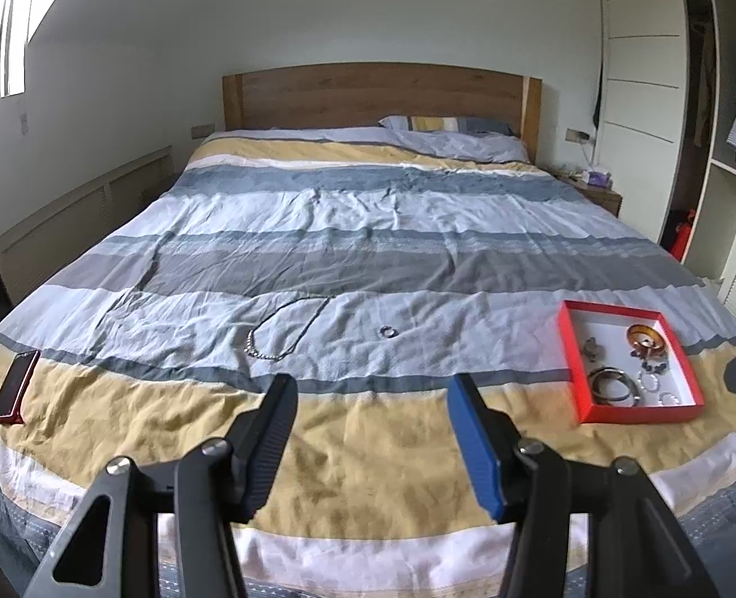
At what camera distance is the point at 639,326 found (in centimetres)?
44.2

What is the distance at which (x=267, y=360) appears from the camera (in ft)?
1.39

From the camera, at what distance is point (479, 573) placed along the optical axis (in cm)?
20.1

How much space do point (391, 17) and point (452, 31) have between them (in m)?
0.35

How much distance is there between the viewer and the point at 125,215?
1.51 m

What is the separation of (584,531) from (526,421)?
145 millimetres

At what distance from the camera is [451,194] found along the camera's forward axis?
40.61 inches

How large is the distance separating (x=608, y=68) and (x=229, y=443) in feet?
8.24

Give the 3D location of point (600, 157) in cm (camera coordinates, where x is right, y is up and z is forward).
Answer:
(151.6, 91.4, 172.8)

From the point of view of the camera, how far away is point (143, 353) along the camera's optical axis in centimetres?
41.3

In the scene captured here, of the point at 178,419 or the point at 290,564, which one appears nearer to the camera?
the point at 290,564

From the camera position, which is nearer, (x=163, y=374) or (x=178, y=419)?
(x=178, y=419)

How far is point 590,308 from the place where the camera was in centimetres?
46.3

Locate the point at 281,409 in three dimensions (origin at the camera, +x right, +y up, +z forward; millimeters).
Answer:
(-27, -35, 103)

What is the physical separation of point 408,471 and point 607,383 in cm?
30.2

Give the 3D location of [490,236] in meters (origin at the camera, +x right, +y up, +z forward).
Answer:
(0.283, 0.145, 0.750)

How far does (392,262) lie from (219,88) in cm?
181.4

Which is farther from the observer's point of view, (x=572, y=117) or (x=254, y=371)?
(x=572, y=117)

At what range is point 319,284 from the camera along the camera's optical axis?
1.872 feet

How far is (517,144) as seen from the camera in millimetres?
1544

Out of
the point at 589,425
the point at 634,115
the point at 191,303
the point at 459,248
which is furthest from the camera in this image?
the point at 634,115

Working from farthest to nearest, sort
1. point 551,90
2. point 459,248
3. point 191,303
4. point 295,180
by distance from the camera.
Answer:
point 551,90, point 295,180, point 459,248, point 191,303

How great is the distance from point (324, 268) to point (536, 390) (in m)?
0.41
